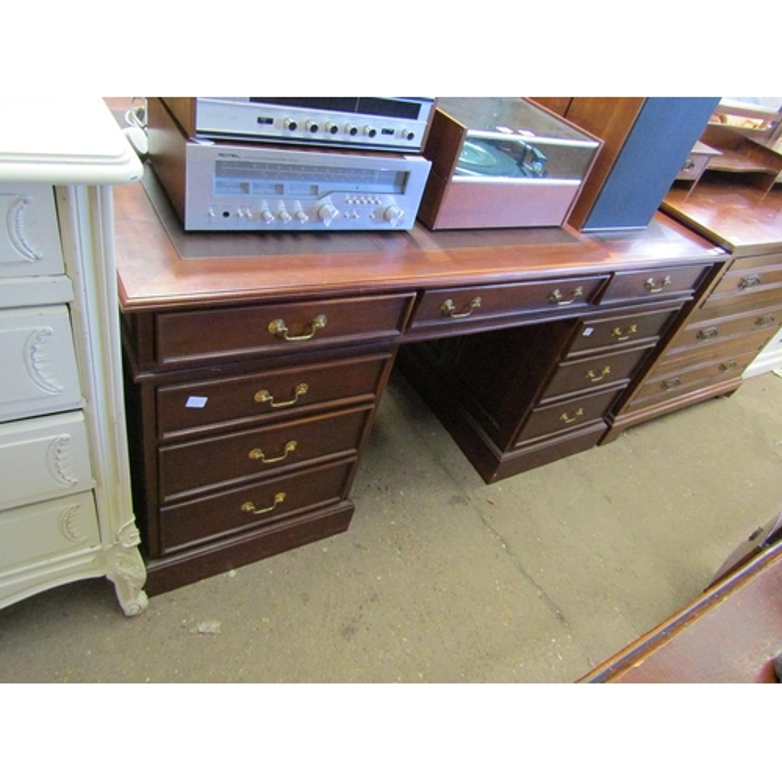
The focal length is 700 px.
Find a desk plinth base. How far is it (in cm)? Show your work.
Position in the image: (246, 548)
Edge pixels: (146, 584), (352, 513)
Size in the image = √((352 − 146)² + (584 − 513)²) = 218 px
Real size ≈ 56.9 cm
Depth = focal length × real size / size in the image = 700 × 56.9 / 218 = 182.7 cm
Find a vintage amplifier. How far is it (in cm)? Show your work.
Position in the image: (282, 183)
Edge pixels: (154, 168), (419, 199)
Size in the image = √((419 − 154)² + (199 − 168)²) = 267 px
Real size ≈ 52.0 cm
Depth = focal length × real size / size in the image = 700 × 52.0 / 267 = 136.3 cm
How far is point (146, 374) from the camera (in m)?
1.295
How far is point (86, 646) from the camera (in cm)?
161.5
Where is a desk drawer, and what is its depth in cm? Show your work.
Position in the image: (276, 329)
Edge pixels: (157, 341), (407, 313)
Size in the image = √((407 − 157)² + (341 − 313)²) = 252 px
Real size ≈ 49.1 cm
Depth = focal length × real size / size in the image = 700 × 49.1 / 252 = 136.4 cm
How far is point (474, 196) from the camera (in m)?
1.598
